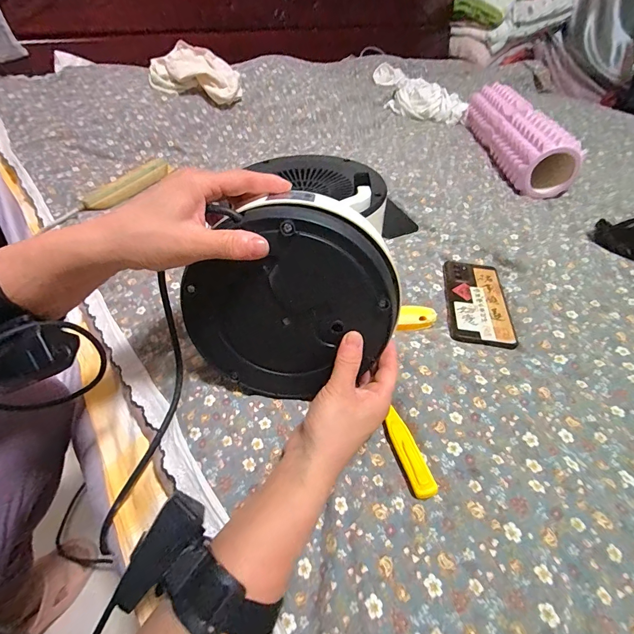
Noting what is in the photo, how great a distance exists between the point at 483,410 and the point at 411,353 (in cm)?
9.4

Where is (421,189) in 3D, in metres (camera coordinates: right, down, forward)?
(0.213, -0.260, 0.722)

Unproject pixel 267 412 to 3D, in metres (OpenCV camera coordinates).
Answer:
(-0.051, 0.098, 0.364)

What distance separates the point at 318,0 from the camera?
1.347 meters

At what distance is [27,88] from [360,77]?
0.984 meters

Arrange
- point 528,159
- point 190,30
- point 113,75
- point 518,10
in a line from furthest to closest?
point 518,10
point 190,30
point 113,75
point 528,159

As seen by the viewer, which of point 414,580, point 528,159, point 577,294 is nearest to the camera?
point 414,580

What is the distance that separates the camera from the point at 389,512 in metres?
0.290

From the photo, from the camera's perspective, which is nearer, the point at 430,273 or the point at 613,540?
the point at 613,540

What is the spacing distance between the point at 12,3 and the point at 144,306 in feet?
3.354

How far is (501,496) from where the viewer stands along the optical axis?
0.285 meters

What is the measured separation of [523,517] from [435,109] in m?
1.069

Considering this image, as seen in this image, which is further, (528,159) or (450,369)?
(528,159)

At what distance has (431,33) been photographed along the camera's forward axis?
1.714 meters

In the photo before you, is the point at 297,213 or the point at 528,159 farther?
the point at 528,159

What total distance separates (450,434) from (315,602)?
175mm

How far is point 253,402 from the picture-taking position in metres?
0.371

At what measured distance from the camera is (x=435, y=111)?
1.016 m

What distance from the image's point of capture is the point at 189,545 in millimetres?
256

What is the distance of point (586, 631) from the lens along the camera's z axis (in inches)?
9.20

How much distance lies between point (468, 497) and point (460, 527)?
2.5 centimetres

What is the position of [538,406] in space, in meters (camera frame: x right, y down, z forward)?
(0.220, 0.089, 0.352)

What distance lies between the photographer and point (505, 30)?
1.626 meters
